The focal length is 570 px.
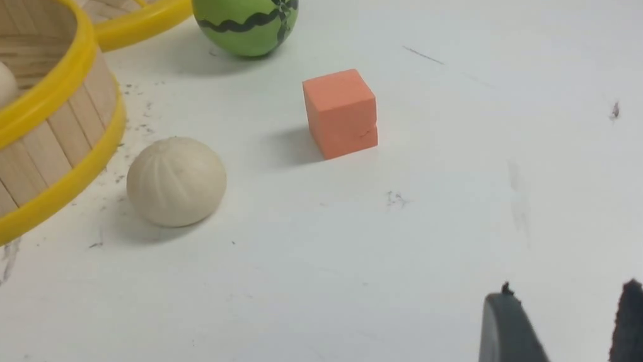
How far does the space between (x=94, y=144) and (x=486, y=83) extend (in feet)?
0.803

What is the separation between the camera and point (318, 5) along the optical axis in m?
0.480

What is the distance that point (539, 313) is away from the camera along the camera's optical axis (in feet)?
0.789

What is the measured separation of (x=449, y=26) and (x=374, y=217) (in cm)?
20.6

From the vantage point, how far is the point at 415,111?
357 millimetres

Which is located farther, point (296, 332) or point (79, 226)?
point (79, 226)

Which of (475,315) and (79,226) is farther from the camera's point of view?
(79,226)

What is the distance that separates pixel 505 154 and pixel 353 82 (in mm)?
95

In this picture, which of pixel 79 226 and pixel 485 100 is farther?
pixel 485 100

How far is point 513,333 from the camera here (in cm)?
9.3

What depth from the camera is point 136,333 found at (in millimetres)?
256

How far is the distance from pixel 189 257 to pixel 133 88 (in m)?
0.175

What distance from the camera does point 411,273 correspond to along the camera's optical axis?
0.866ft

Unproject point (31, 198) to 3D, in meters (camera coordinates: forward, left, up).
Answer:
(0.309, 0.153, -0.009)

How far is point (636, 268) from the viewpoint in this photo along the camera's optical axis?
0.251 meters

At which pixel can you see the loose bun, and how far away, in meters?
(176, 181), 0.285 meters

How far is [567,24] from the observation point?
413 mm

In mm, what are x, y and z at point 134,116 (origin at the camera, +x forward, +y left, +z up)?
(386, 124, 42)
